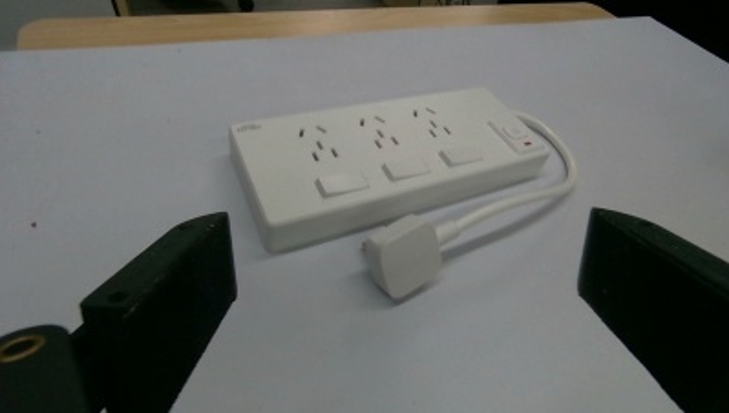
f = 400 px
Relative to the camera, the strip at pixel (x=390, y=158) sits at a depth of 254 millimeters.
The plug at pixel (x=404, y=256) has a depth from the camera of 203 millimeters.
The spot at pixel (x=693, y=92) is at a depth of 454 millimeters.
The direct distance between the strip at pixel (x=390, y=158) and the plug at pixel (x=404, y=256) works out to 76 millimeters.
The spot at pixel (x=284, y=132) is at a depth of 254 millimeters.
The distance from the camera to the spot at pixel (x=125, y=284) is 66 millimeters.
